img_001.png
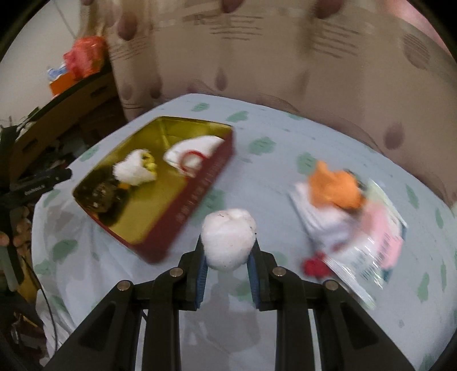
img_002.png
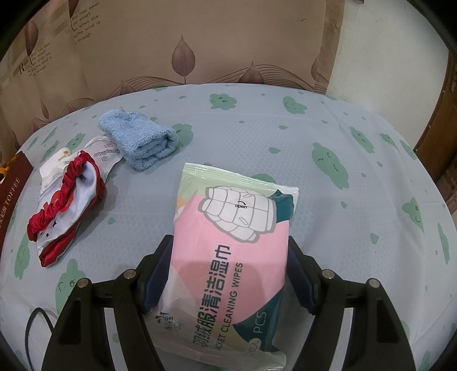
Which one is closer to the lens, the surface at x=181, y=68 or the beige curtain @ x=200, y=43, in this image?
the beige curtain @ x=200, y=43
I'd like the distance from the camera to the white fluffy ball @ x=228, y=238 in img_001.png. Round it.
10cm
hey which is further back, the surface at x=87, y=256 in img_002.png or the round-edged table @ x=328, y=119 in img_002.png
the round-edged table @ x=328, y=119 in img_002.png
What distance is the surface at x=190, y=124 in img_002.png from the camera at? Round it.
22cm
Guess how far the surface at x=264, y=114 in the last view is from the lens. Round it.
24cm
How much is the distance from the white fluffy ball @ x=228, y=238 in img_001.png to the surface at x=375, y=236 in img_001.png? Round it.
15cm
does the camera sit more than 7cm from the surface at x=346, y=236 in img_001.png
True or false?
true
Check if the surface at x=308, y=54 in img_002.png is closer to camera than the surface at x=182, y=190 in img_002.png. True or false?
false
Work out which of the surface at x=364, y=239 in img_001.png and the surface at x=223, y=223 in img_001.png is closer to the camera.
the surface at x=223, y=223 in img_001.png
